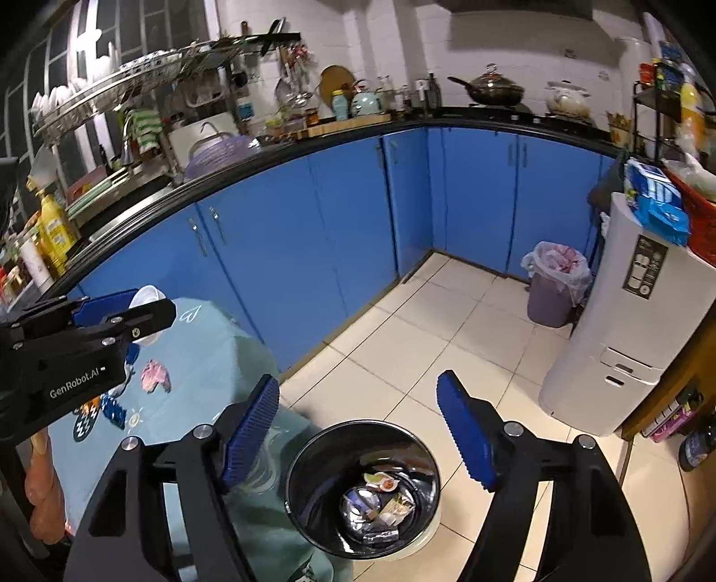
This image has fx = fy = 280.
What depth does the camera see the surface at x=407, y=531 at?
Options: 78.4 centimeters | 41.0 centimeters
41.0 centimeters
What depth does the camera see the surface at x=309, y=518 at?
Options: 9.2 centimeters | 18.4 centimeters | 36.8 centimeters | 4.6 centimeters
36.8 centimeters
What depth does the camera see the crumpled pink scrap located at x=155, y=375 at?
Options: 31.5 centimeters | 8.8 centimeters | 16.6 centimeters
31.5 centimeters
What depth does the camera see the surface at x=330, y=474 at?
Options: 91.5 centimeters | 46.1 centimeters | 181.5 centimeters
46.1 centimeters
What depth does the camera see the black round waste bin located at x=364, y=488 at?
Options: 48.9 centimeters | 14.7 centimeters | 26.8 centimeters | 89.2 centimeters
48.9 centimeters
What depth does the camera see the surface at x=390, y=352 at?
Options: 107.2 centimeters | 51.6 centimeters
107.2 centimeters
